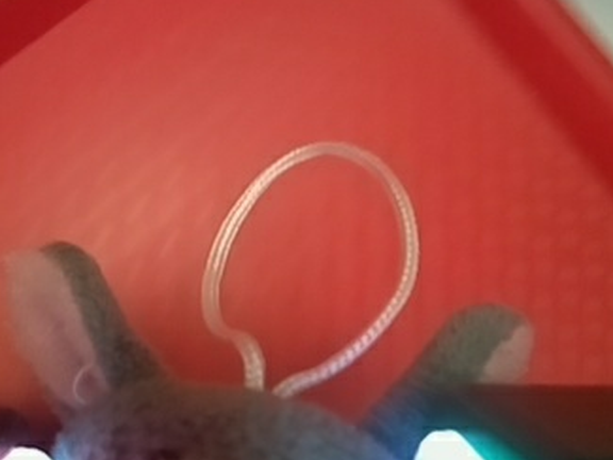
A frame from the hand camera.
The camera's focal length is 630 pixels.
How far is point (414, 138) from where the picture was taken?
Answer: About 17.6 centimetres from the camera.
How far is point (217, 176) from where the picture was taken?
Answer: About 16.1 centimetres from the camera.
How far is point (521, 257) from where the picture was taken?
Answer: About 18.2 centimetres from the camera.
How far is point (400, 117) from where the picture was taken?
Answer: About 17.6 centimetres from the camera.
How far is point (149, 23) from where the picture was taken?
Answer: About 15.9 centimetres from the camera.
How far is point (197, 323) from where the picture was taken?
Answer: About 15.4 centimetres from the camera.
